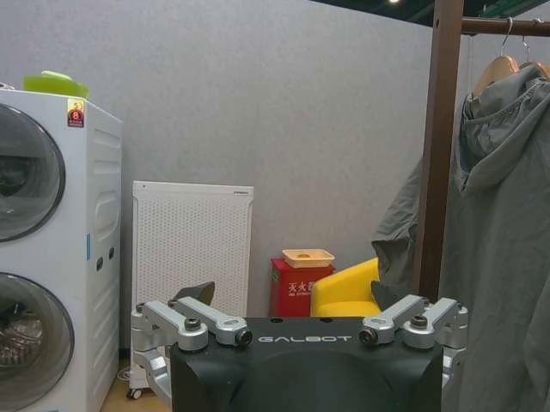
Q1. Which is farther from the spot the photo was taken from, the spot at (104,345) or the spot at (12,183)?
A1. spot at (104,345)

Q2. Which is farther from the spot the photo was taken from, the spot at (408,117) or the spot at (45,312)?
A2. spot at (408,117)

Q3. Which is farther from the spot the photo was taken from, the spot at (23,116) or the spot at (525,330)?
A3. spot at (23,116)

